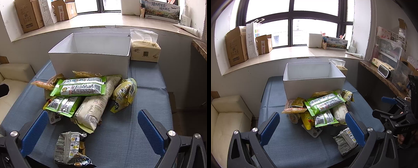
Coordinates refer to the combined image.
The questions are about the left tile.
The distance between the lens and the empty white box seen at column 92, row 61 is 32.8 cm.
Of the grey packet seen at column 71, row 149 and the blue-covered table seen at column 150, row 96, the lower depth value goes to the grey packet.
The grey packet seen at column 71, row 149 lies at a distance from the cream sofa seen at column 11, row 74 of about 113.4 cm.
The z-distance from the camera to the tissue pack seen at column 145, row 51 is 42.9 cm.
The cream sofa seen at column 11, row 74 appears at a camera distance of 83.3 cm.
The surface at column 162, row 27 and the surface at column 80, row 136 differ in depth, and the closer of them is the surface at column 80, row 136.
